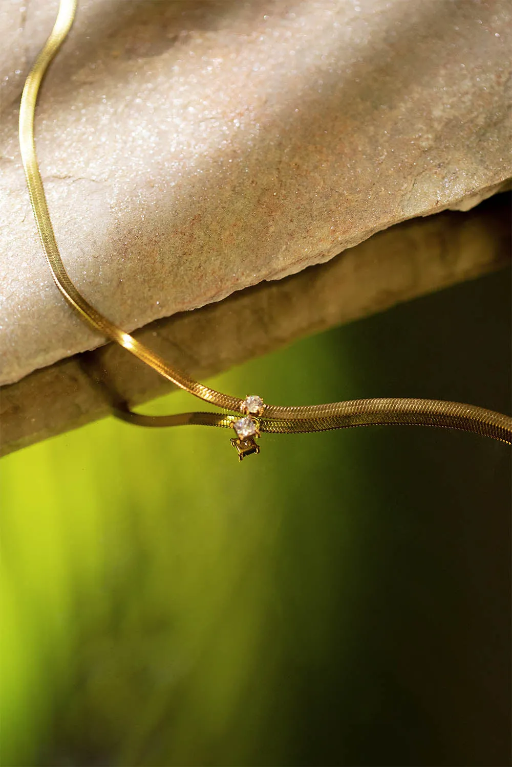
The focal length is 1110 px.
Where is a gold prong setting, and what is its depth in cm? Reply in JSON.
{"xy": [248, 427], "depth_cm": 16.6}
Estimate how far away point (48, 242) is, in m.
0.179
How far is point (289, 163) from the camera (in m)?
0.184
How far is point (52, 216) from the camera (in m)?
0.182
